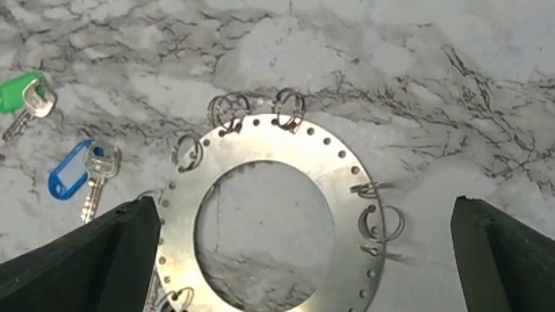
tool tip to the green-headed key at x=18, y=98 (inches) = 12.4
